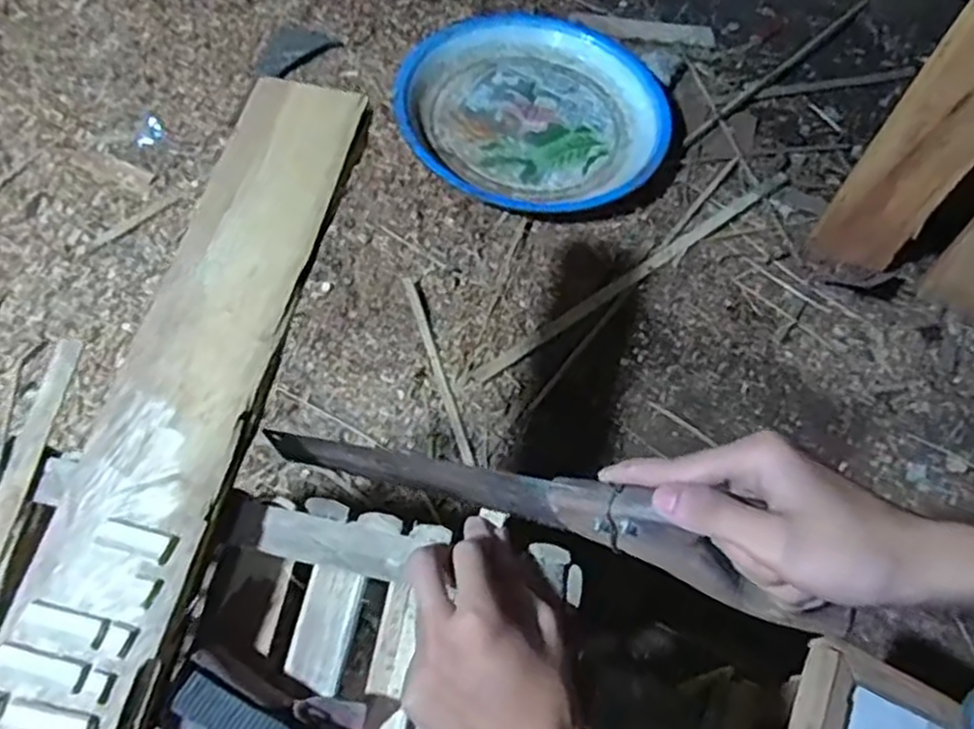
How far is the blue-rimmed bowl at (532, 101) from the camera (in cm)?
111.3
